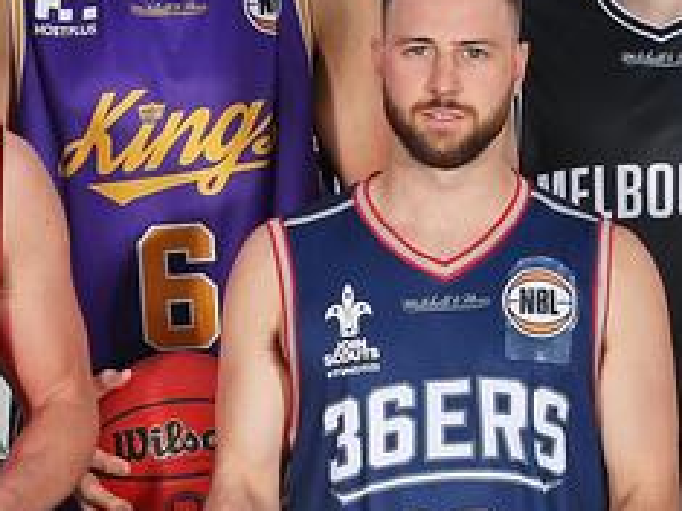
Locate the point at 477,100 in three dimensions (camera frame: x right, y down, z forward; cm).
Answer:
(15, -17, 192)

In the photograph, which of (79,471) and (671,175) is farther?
(671,175)

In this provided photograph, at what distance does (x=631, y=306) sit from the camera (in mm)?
1990

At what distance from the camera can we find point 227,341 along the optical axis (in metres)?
1.99

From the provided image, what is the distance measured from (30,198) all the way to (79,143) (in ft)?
1.61

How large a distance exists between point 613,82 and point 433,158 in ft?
2.08

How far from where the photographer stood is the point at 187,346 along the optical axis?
258 cm

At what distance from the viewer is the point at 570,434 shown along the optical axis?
196cm

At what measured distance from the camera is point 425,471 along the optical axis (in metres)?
1.93

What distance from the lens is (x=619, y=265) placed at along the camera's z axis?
200cm

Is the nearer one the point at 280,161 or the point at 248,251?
the point at 248,251

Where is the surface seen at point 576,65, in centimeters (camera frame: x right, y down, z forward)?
(33, -27, 251)

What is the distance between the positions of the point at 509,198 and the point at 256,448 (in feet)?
1.35

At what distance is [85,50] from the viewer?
8.26ft

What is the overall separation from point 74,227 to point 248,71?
0.35 m

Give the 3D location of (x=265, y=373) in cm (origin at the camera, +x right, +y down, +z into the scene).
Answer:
(-9, 13, 198)

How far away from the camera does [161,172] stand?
251cm

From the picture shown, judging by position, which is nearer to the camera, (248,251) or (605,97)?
(248,251)

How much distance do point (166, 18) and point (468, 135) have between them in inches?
29.8

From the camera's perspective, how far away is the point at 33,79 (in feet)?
8.27

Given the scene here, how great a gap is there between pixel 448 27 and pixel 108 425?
28.6 inches
